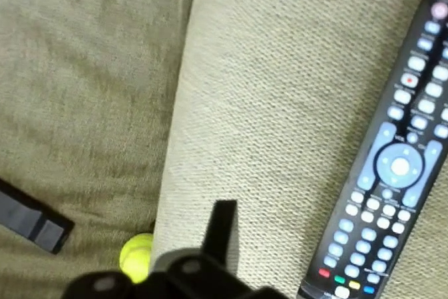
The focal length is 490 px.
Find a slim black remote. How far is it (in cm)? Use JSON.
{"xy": [405, 150], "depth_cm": 28.0}
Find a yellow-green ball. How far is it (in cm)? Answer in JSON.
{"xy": [133, 255], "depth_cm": 60.9}
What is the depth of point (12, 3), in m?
0.558
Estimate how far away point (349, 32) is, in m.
0.294
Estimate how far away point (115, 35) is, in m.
0.569
